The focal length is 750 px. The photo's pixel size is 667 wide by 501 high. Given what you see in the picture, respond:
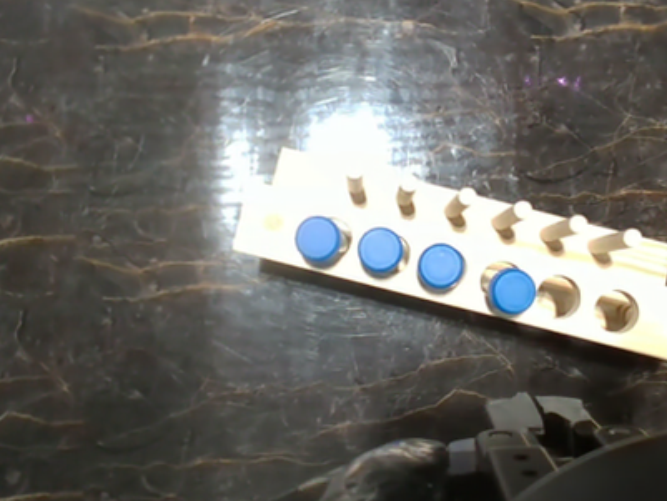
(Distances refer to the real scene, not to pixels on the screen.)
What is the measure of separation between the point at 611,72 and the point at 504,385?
20.0cm

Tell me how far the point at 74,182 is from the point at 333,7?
184 millimetres

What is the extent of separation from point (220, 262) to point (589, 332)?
21.4cm

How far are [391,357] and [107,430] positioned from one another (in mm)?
169

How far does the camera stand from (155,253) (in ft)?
1.483

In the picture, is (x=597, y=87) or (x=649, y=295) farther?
(x=597, y=87)

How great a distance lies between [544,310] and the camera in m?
0.365

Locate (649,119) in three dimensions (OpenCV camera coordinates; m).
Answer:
(0.191, -0.080, 0.443)

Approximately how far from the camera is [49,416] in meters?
0.451

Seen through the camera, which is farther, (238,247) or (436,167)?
(436,167)

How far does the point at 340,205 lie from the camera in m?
0.439

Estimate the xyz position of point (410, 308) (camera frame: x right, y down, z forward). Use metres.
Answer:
(0.045, 0.035, 0.444)

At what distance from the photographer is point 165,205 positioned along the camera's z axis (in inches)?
17.82

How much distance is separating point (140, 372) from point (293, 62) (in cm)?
20.2

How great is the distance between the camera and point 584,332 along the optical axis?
0.358m

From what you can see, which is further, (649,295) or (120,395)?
(120,395)

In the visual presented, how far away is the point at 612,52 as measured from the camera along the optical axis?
0.445 meters

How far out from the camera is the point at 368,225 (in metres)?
0.362

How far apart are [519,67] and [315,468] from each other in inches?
10.53

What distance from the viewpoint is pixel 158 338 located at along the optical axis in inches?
17.72

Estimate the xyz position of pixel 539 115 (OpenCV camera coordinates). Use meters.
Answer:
(0.124, -0.081, 0.445)
